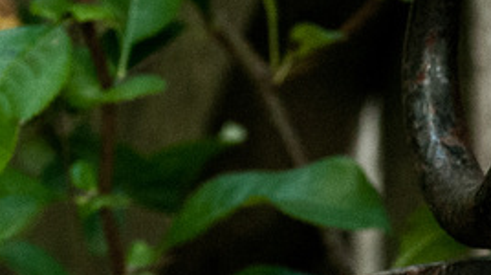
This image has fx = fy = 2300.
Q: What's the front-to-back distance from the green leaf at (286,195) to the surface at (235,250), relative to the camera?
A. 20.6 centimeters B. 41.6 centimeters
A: A. 20.6 centimeters
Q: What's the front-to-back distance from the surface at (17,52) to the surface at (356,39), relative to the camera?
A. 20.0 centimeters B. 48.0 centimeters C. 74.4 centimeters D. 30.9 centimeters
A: A. 20.0 centimeters
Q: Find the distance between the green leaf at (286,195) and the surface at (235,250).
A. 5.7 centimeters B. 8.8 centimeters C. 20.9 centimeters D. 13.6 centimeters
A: C. 20.9 centimeters
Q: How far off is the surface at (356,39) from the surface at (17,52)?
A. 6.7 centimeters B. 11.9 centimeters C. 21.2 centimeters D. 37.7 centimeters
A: C. 21.2 centimeters
